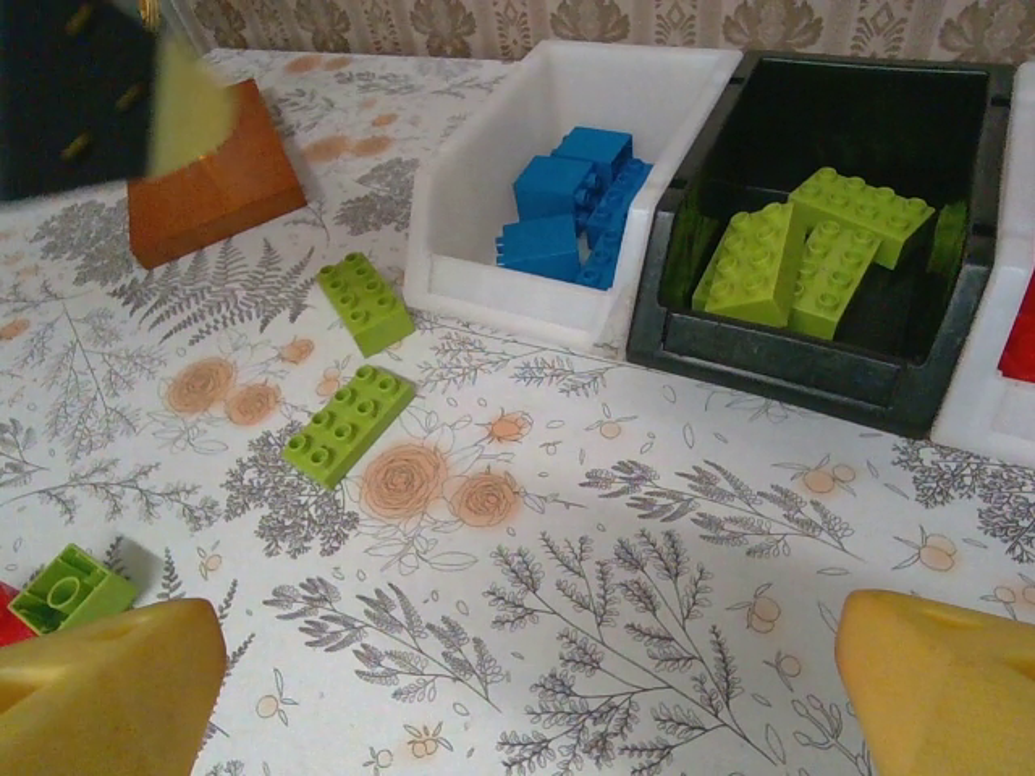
To push the black container seen at (917, 128) aside, should the gripper travel along the right or left part of the frame?

Right

Claim one: the black container seen at (917, 128) is bigger than the small green lego seen at (364, 299). Claim two: the small green lego seen at (364, 299) is bigger than the black container seen at (917, 128). Which claim is false, claim two or claim one?

Claim two

